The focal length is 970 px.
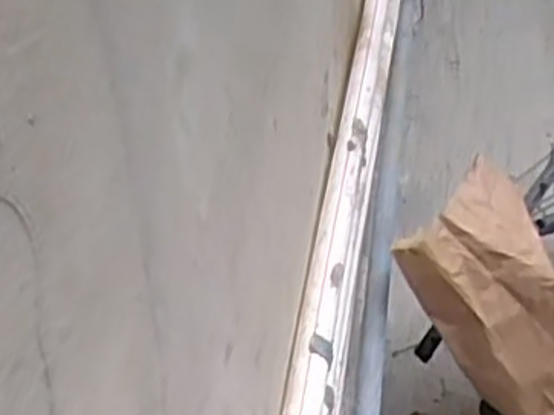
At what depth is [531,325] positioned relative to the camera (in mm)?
789

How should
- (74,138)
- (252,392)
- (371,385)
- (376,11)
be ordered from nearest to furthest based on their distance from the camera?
(74,138), (252,392), (371,385), (376,11)

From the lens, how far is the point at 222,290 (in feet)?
1.372

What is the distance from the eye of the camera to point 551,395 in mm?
816

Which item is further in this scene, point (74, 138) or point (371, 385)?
point (371, 385)

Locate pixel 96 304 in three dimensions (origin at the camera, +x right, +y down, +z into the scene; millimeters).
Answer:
(-43, 23, 233)

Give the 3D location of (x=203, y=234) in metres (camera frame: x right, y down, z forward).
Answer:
(-0.027, 0.010, 0.360)

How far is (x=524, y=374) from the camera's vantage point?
0.806m

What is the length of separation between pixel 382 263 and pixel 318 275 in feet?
0.449

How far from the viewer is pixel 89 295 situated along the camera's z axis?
8.93 inches

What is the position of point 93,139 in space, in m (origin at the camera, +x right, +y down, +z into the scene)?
(-0.041, -0.015, 0.219)

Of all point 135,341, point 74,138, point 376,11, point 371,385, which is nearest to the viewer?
point 74,138

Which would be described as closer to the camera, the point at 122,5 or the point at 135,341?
the point at 122,5

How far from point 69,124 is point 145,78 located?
60 mm

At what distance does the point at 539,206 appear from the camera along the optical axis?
96.3 cm

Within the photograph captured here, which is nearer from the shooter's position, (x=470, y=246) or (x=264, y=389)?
(x=264, y=389)

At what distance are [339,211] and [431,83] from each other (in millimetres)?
474

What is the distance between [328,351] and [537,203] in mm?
412

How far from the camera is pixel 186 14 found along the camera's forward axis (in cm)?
29.7

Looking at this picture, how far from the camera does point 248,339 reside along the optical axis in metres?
0.480

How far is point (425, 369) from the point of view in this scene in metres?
0.922

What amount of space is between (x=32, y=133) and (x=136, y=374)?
0.386 ft

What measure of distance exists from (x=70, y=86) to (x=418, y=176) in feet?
3.059
